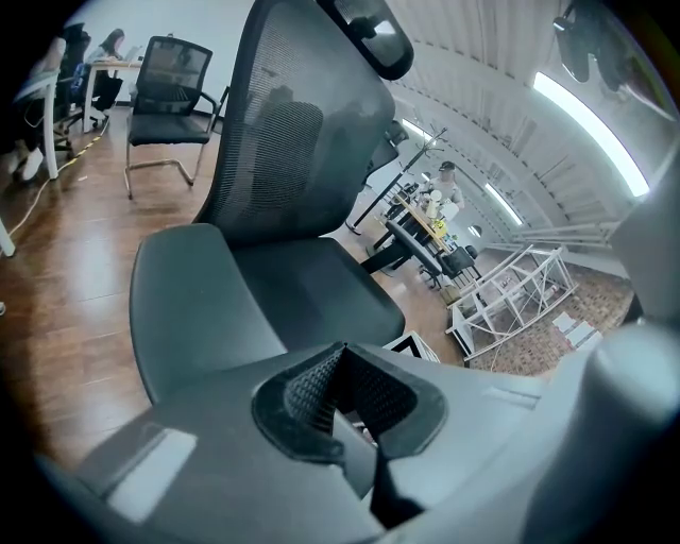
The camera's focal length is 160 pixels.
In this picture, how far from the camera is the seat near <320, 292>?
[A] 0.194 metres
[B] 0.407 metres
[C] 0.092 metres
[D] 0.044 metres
B
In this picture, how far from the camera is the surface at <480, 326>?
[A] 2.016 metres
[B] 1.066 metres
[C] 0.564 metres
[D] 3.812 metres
A
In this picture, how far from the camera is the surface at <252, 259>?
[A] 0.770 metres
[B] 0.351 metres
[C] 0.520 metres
B
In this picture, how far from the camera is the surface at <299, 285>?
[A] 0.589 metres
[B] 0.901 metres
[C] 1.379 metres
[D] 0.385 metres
D
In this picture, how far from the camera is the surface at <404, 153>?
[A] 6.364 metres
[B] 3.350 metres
B
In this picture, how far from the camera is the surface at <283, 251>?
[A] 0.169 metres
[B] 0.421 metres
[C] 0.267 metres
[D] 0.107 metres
B
